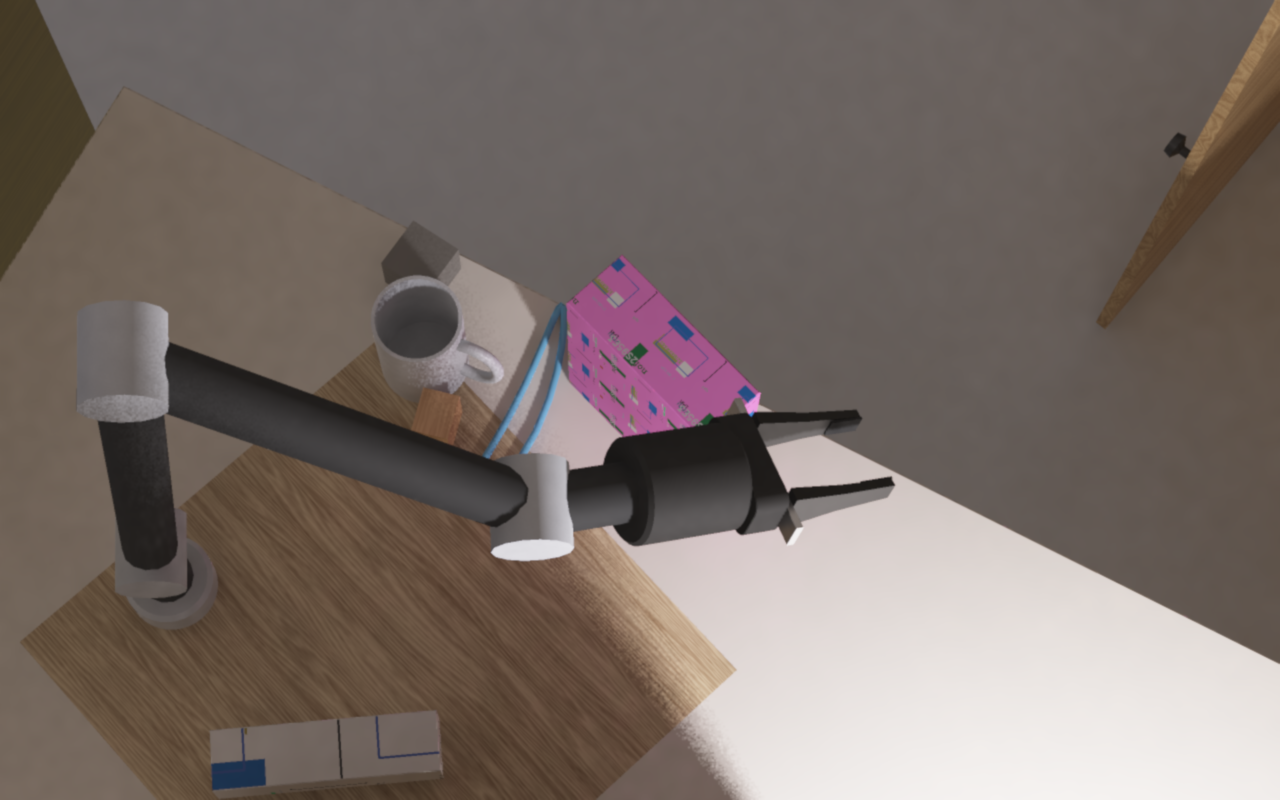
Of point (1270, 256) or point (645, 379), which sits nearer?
point (645, 379)

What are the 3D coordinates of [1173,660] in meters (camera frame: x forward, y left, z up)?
(2.072, -0.425, -0.208)

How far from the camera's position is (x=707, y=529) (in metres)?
1.747

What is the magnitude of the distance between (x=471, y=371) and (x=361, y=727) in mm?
303

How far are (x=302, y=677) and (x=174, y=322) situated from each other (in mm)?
319

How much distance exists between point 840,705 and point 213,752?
0.491 metres

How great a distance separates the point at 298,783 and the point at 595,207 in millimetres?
1251

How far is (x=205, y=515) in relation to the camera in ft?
6.874

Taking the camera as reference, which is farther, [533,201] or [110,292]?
[533,201]

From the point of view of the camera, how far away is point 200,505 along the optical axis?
2.098 metres

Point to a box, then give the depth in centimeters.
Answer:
(326, 754), 200.1 centimeters

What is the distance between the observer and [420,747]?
2.003m

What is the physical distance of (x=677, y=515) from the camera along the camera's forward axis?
1.722m

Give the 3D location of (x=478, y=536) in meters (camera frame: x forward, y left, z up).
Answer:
(2.094, 0.130, -0.110)

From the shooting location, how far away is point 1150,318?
307.9 centimetres

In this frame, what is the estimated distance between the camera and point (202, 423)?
5.140 feet

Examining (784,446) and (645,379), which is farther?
(784,446)

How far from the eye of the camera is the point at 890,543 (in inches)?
82.59
